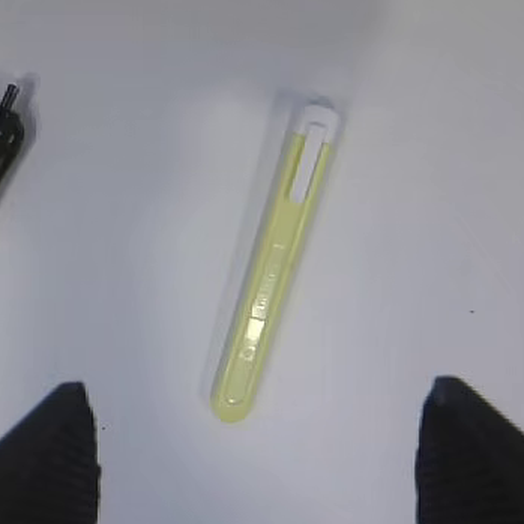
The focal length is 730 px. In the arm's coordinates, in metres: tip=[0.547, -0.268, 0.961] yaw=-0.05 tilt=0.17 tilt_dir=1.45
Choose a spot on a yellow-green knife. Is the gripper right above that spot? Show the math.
Yellow-green knife: pixel (275, 260)
Going straight down, the gripper lands at: (238, 203)
Error right in the image ≈ 0.013 m
Error up in the image ≈ -0.020 m
Image right, in the arm's axes = (cos(yaw), sin(yaw)) = (cos(-0.05), sin(-0.05)) = (0.999, -0.050)
Image up, in the arm's axes = (-sin(yaw), cos(yaw)) = (0.050, 0.999)
Move = error right × image right + error up × image up = 0.013 × (0.999, -0.050) + (-0.020) × (0.050, 0.999) = (0.012, -0.021) m
Goal = tip + move = (0.547, -0.268) + (0.012, -0.021) = (0.559, -0.289) m
Length of the move = √(0.012² + (-0.021)²) = 0.024 m
Lined up (within 0.02 m)? 0.024 ≥ 0.02, so no
